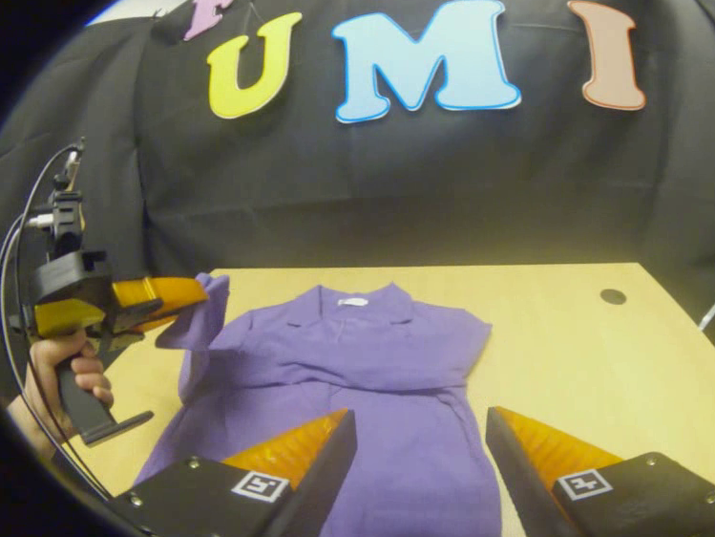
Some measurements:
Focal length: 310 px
the purple garment near [386, 419] or the spot at [295, 225] in front: The purple garment near [386, 419]
the spot at [432, 452] or the spot at [390, 356] in front: The spot at [432, 452]
the spot at [547, 341] or the wooden table near [634, 372] in front: The wooden table near [634, 372]
the spot at [245, 73] or the spot at [606, 224] in front: The spot at [606, 224]
distance between the spot at [295, 225] and the wooden table near [634, 372]: 75.5 centimetres
depth of the spot at [375, 305]: 54.1 centimetres
